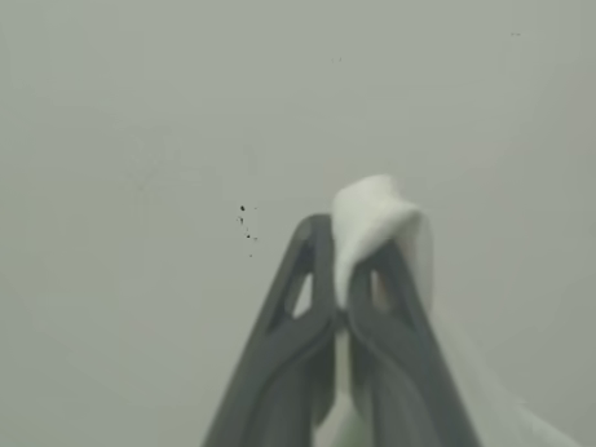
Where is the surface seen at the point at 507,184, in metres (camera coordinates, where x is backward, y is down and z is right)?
(-0.583, -0.038, 0.198)

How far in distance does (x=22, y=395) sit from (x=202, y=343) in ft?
0.454

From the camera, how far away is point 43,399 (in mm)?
512

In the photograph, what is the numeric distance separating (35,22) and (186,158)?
0.165 m

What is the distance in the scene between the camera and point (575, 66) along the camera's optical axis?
1.979ft

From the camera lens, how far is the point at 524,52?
59.5cm

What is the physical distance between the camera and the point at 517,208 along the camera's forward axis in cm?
58.2

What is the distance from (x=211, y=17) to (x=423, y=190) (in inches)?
9.57

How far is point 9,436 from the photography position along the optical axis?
19.95 inches

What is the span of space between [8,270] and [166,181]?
0.451 ft

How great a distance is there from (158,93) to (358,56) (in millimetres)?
180

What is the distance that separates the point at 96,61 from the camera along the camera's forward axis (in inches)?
21.07

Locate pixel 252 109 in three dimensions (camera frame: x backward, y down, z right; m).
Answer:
(-0.552, -0.100, -0.040)

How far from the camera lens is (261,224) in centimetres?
54.7

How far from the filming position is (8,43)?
525 mm

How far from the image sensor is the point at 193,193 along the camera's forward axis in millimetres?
540

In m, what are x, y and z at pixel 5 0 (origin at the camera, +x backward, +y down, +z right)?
(-0.527, -0.183, -0.239)

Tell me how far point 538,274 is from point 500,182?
0.094 m
